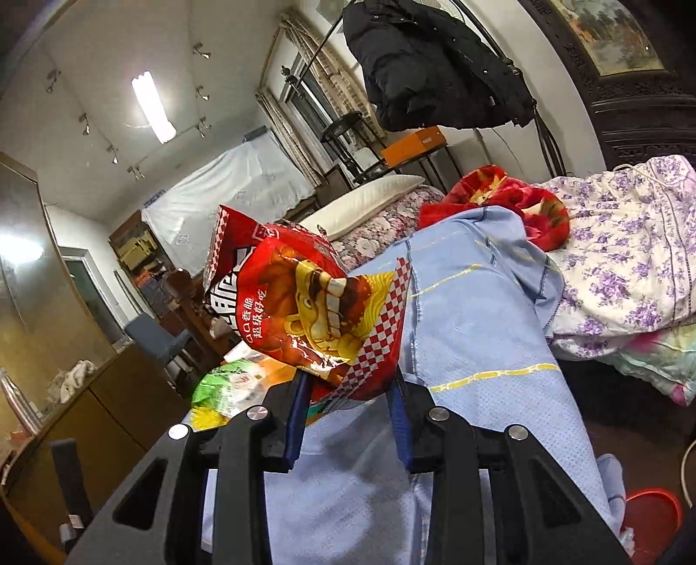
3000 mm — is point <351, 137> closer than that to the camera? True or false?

True.

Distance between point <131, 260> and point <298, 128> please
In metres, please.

It comes to 2.589 m.

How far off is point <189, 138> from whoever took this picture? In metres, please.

2.378 m from the camera.

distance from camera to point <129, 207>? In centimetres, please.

Looks like 252.2 cm.

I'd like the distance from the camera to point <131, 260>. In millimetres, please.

Close to 2493 mm.

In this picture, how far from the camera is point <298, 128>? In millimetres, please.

It's 2603 mm away.

